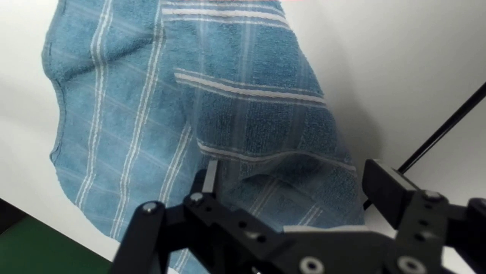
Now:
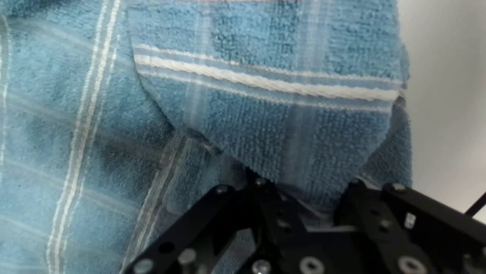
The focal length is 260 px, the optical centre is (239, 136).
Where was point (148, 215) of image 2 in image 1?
[173, 169]
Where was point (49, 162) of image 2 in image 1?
[123, 132]
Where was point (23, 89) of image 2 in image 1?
[112, 93]
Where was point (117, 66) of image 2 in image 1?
[157, 84]
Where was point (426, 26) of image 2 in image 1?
[332, 72]
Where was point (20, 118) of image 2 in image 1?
[110, 108]
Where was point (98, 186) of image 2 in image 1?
[147, 149]
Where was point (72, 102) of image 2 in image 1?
[135, 101]
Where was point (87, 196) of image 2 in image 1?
[141, 154]
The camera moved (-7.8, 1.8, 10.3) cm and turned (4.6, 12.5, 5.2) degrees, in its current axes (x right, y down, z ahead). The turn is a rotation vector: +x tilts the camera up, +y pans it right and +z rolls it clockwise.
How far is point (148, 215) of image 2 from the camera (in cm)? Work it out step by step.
Match in image 1: (173, 169)
Lens distortion: small
Without the rotation = (173, 169) rotated by (-4.6, -12.5, -5.2) degrees = (111, 204)
Shift in x = 111 - 148 = -37 px
Pixels from centre = 111 - 239 = -128 px
Depth = (focal length * move right - pixels from centre * move ahead) / shift = (260 * (-7.8) - (-128) * 10.3) / (-37) = (-2028 - (-1318.4)) / (-37) = -709.6 / (-37) = 19.2 cm
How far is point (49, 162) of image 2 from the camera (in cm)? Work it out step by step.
Match in image 1: (123, 132)
Lens distortion: small
Without the rotation = (123, 132) rotated by (-4.6, -12.5, -5.2) degrees = (47, 169)
Shift in y = 169 - 162 = 7 px, too small to triangulate
Estimated depth: about 18.1 cm
